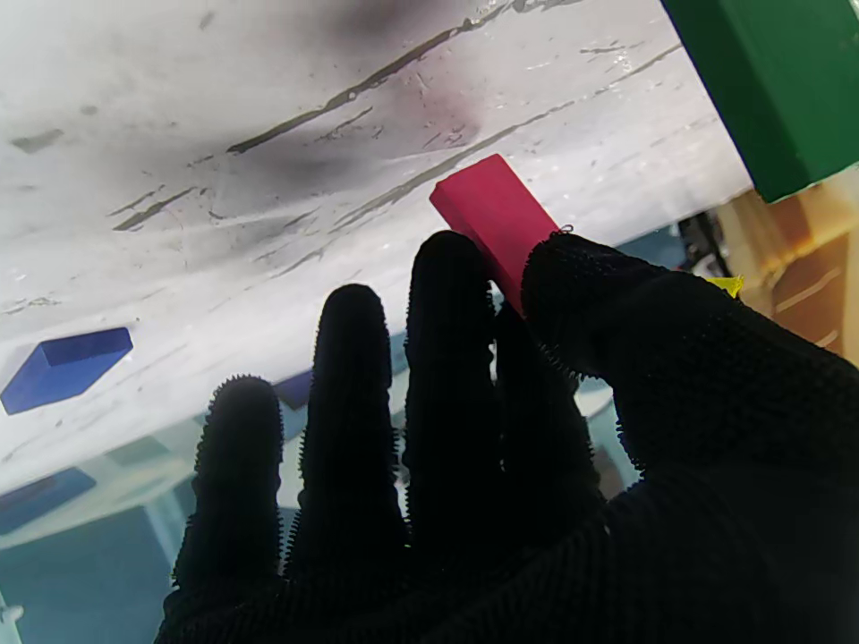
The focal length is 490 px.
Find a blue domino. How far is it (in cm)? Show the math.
Position in the image: (66, 369)
Endpoints: (7, 385), (133, 346)
Size in the image = sqrt((133 - 7)^2 + (385 - 346)^2) = 132 px
True size ≈ 3.6 cm
Depth = focal length * true size / size in the image = 490 * 3.6 / 132 = 13.4 cm
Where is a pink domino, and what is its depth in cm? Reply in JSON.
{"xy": [495, 210], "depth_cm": 11.5}
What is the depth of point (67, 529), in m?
0.458
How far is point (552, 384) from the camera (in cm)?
12.4
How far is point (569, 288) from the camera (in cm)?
8.5
